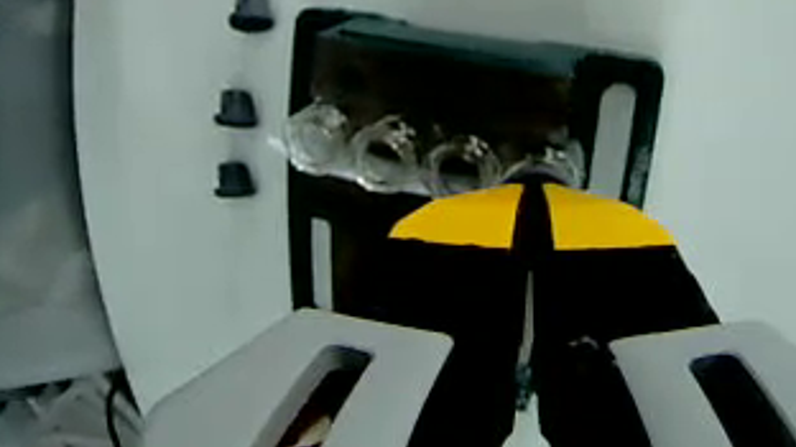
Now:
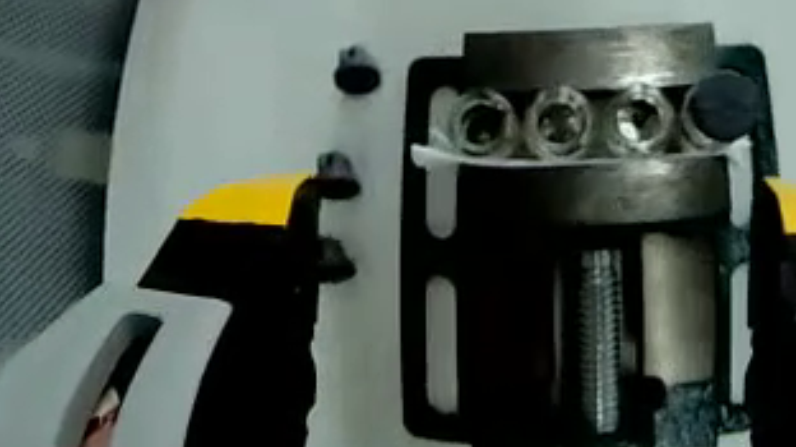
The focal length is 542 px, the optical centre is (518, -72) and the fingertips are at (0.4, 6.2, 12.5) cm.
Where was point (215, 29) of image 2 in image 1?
out of view
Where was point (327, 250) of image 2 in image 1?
[230, 173]
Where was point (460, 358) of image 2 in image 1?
[330, 284]
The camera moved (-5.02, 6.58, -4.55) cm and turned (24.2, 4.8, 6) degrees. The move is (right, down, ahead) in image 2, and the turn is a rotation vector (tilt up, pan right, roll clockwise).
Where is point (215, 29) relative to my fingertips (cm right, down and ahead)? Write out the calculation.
In image 1: out of view, so can't triangulate
Depth by eye ≈ 22.0 cm
Right of the camera ≈ -14.0 cm
Down from the camera ≈ 4.7 cm
From the fingertips = (right, down, depth) - fingertips = (-14.0, 4.7, 22.0) - (0.4, 6.2, 12.5) = (-14.4, -1.5, 9.5) cm
Between the fingers? no
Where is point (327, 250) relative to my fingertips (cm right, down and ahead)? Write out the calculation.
In image 1: (230, 173)
Lens distortion: too large to triangulate
Depth by eye ≈ 16.4 cm
Right of the camera ≈ -7.0 cm
Down from the camera ≈ 11.7 cm
From the fingertips = (right, down, depth) - fingertips = (-7.0, 11.7, 16.4) - (0.4, 6.2, 12.5) = (-7.4, 5.5, 3.9) cm
Between the fingers? no
